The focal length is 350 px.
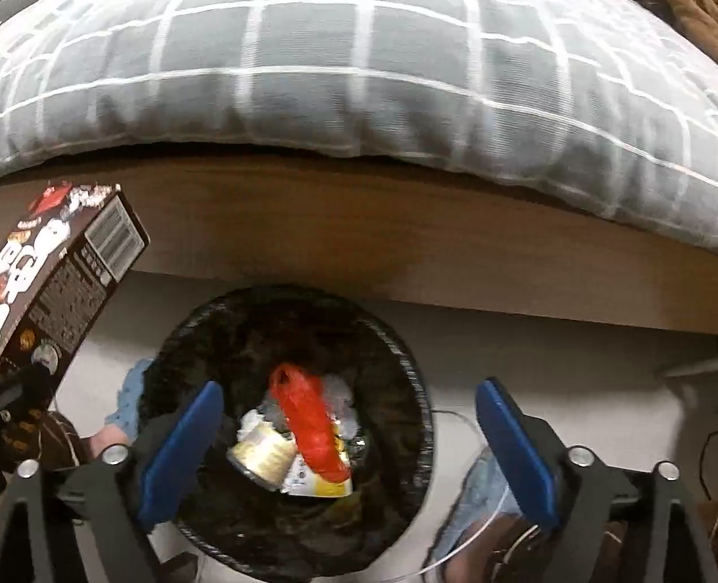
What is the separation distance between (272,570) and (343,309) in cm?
24.9

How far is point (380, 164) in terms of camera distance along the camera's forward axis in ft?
0.609

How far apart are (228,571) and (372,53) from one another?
0.682m

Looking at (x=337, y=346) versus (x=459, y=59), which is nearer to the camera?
(x=459, y=59)

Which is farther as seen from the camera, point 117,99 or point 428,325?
point 428,325

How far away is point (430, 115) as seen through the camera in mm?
131

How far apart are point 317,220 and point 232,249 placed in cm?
9.3

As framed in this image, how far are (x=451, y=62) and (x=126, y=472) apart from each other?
0.175 metres

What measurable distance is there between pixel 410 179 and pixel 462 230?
57 mm

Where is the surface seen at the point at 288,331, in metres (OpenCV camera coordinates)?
(-0.075, 0.043, 0.366)

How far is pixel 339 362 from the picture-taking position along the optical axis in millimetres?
407

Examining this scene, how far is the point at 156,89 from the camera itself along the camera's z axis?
0.123 m

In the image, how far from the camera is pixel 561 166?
139 millimetres

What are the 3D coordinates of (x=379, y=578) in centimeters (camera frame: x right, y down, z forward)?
(3.5, 46.2, 42.4)

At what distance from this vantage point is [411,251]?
0.254 metres

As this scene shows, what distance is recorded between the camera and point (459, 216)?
0.208 m

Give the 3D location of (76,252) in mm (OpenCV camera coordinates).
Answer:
(-128, -18, 120)

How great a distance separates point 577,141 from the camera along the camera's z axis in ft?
0.418

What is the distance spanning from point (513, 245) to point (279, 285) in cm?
21.1

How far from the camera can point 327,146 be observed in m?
0.145

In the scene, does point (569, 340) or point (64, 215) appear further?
point (569, 340)

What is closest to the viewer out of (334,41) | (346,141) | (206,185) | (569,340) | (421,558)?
(334,41)

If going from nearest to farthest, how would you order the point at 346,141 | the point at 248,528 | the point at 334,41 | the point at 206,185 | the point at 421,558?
the point at 334,41 < the point at 346,141 < the point at 206,185 < the point at 248,528 < the point at 421,558
